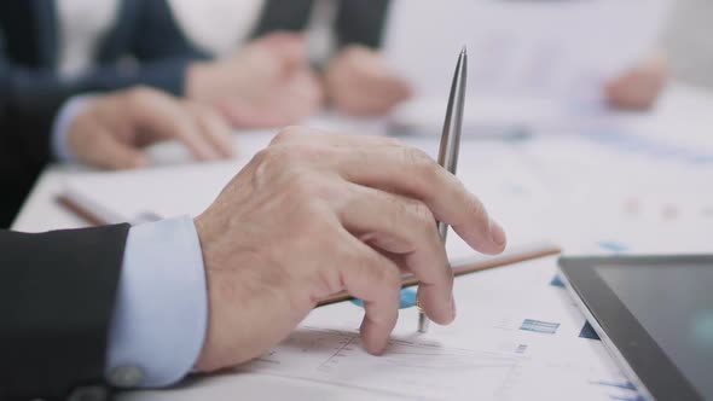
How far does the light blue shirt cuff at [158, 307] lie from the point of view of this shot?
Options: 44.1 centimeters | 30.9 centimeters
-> 44.1 centimeters
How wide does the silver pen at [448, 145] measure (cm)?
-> 0.8 centimeters
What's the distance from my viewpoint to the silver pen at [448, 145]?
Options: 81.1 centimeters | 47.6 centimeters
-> 47.6 centimeters
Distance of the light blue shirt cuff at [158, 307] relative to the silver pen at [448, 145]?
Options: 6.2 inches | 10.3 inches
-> 6.2 inches
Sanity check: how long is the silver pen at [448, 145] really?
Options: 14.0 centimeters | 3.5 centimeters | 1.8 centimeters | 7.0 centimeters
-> 14.0 centimeters
